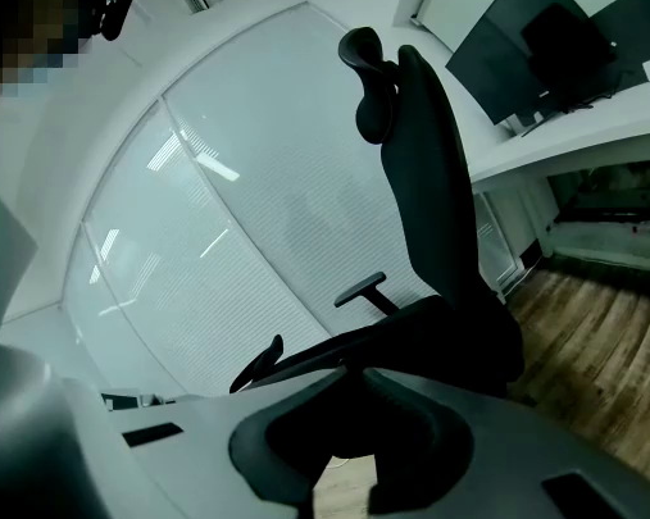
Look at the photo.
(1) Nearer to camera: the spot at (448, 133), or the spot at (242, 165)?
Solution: the spot at (448, 133)
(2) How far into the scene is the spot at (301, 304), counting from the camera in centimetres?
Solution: around 104.2 cm
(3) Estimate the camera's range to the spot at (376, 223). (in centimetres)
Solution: around 97.3 cm
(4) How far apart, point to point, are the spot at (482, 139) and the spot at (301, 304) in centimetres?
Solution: around 151.0 cm
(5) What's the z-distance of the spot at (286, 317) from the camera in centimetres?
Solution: around 105.5 cm
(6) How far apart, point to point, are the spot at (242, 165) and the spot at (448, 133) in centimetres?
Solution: around 107.3 cm
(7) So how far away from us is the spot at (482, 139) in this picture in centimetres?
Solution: around 88.3 cm
